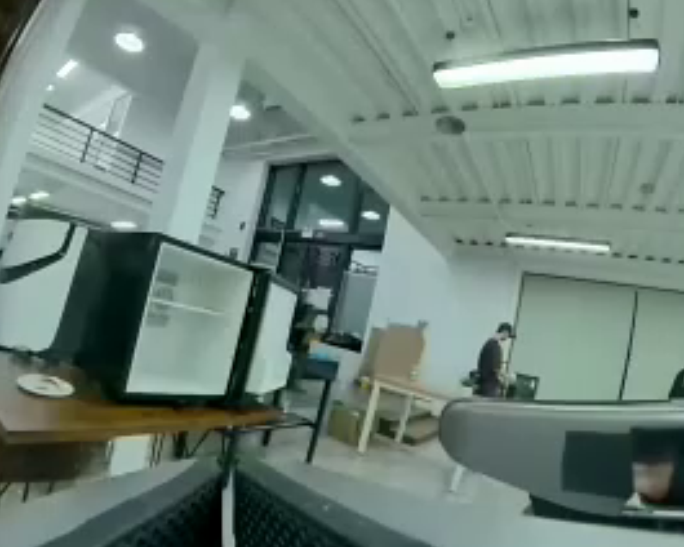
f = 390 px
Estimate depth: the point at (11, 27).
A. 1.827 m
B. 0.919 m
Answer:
A
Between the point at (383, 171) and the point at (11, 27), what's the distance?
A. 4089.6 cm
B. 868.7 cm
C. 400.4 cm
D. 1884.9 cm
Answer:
C
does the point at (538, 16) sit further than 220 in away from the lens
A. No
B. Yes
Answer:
A
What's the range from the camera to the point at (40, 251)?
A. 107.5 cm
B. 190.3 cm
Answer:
B
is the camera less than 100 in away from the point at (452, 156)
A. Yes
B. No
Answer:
B
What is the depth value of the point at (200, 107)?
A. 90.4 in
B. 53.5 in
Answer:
A
